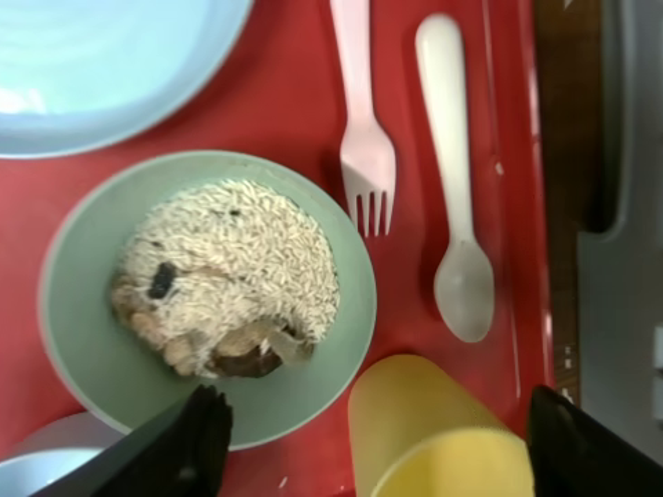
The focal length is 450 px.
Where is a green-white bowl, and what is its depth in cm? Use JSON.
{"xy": [118, 377], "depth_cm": 17.7}
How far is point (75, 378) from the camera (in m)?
0.16
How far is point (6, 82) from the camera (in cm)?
17.1
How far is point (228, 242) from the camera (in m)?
0.19
